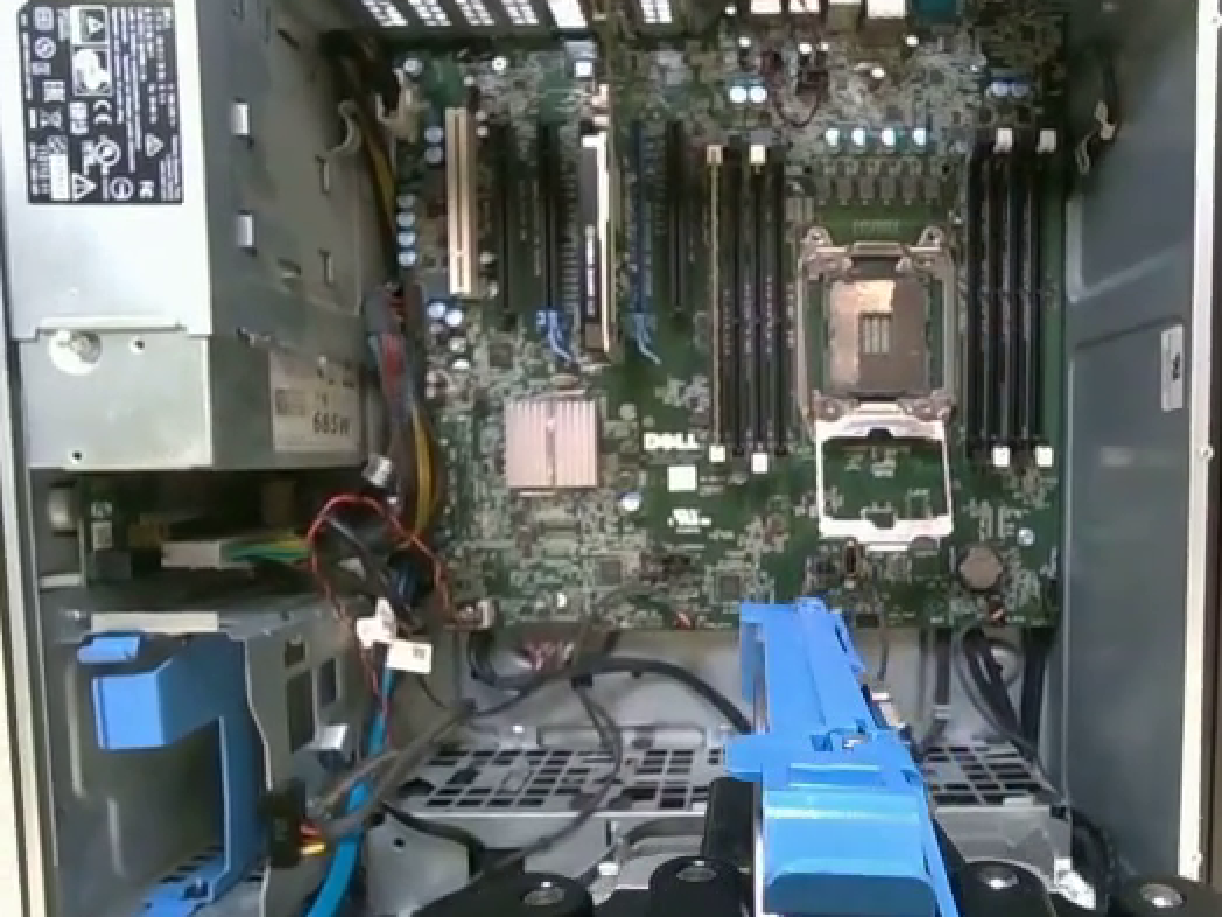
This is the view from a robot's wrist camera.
the motherboard breadth: 31.6 cm
the motherboard depth (from camera): 45.2 cm
